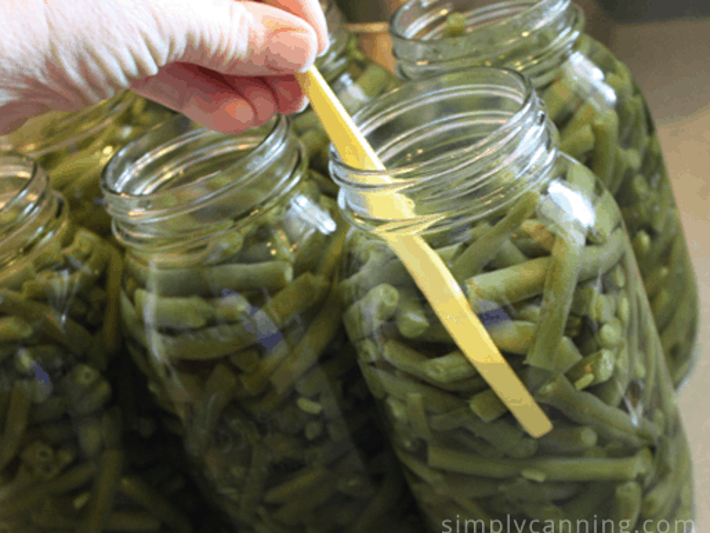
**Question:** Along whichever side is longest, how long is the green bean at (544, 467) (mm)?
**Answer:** approx. 75 mm

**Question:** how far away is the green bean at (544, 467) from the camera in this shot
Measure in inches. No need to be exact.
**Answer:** approx. 16 in

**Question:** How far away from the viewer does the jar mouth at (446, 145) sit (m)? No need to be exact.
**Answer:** approx. 0.44 m

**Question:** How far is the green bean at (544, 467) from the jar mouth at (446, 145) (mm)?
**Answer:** approx. 123 mm

